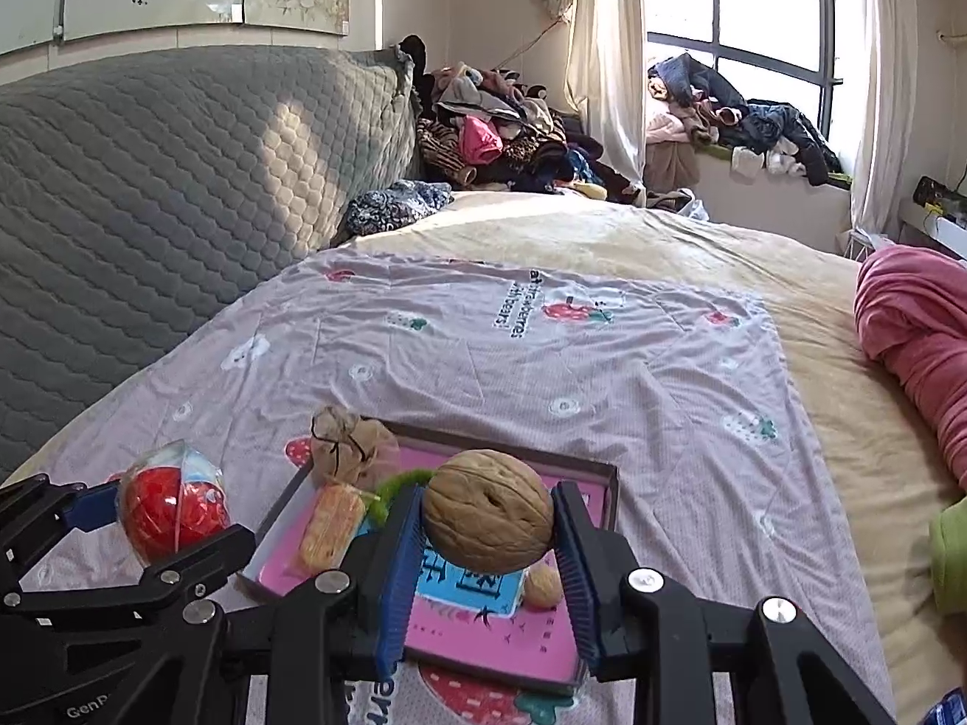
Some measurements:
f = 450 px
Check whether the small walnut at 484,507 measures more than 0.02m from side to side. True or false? true
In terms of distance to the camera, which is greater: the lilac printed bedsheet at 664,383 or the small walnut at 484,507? the lilac printed bedsheet
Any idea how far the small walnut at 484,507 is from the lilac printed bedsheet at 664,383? 0.521m
